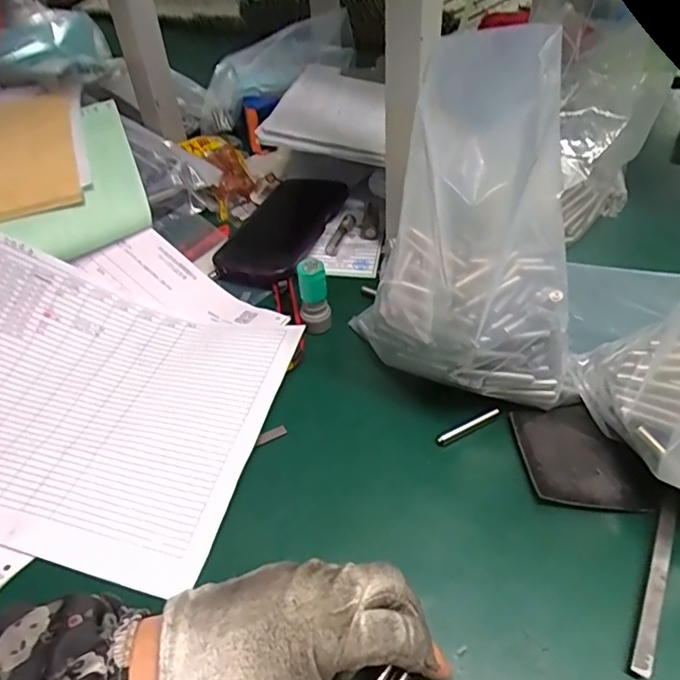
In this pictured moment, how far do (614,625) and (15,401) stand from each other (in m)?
0.409

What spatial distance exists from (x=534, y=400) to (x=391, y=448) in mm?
101

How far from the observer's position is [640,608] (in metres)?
0.283

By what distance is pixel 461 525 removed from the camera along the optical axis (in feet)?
1.078

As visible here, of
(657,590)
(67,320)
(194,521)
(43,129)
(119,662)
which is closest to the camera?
(119,662)

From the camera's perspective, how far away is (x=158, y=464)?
35.6cm

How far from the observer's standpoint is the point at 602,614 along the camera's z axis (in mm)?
285

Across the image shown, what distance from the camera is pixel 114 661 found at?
0.227 metres

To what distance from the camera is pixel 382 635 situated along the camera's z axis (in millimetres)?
235

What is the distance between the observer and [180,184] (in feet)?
1.795

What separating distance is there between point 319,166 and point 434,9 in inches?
10.80

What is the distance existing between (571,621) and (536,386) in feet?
0.447

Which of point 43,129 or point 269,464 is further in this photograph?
point 43,129

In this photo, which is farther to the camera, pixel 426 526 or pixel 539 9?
pixel 539 9

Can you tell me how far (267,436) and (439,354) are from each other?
0.423ft

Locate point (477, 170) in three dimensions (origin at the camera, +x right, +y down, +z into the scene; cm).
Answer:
(6.3, -7.7, 25.1)

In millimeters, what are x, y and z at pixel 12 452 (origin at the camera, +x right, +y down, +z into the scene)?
(-222, 76, 374)

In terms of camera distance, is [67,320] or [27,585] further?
[67,320]

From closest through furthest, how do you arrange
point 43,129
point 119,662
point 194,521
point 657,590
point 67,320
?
point 119,662 → point 657,590 → point 194,521 → point 67,320 → point 43,129

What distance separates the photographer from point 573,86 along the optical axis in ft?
1.679

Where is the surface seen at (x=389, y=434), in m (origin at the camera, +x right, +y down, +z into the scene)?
(0.034, 0.064, 0.374)

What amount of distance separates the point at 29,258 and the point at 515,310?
1.198ft

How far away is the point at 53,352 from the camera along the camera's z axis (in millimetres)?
429
